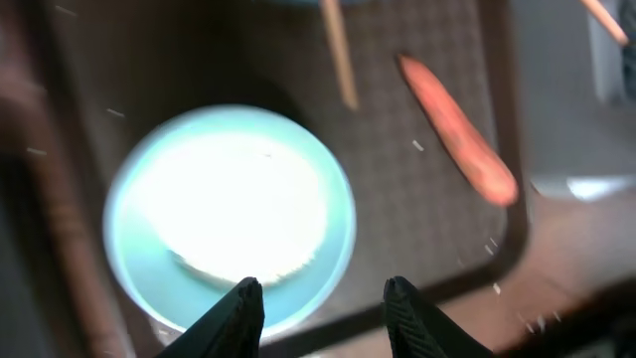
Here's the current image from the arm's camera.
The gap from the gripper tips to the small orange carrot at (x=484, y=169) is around 17.6 cm.
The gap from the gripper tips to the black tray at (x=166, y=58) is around 16.6 cm.
